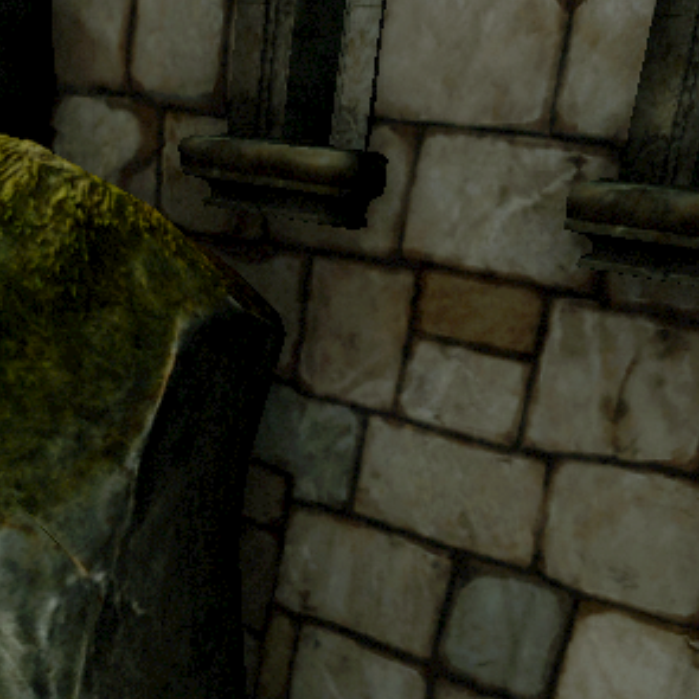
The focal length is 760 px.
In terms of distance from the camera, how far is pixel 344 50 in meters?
1.84

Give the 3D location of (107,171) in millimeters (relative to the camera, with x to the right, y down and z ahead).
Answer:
(-627, -454, 2199)

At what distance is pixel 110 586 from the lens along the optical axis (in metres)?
1.41

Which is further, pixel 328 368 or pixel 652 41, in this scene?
pixel 328 368

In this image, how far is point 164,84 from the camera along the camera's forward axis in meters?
2.07

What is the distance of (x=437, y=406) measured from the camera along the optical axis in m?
1.70

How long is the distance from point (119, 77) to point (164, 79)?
0.17m

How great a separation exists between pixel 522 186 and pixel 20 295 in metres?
0.97

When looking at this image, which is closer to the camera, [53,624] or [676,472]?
[53,624]

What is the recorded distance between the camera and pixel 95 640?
139 cm

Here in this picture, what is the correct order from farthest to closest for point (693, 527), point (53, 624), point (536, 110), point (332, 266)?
point (332, 266) > point (536, 110) > point (693, 527) > point (53, 624)

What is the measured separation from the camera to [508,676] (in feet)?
5.26

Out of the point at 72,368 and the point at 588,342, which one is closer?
the point at 72,368

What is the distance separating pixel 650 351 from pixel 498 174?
48 cm

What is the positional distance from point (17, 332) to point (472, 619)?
1.08m

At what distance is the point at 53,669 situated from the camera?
1.32m

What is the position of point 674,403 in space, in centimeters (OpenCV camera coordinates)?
(65, 11, 143)

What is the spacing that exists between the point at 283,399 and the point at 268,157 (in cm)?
57

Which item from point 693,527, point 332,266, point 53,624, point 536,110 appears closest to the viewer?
point 53,624

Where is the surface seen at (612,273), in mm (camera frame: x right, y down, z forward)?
(526, -144, 1483)

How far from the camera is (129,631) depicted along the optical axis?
148cm

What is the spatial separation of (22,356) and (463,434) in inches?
34.5

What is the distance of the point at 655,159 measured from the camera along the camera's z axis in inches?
56.3
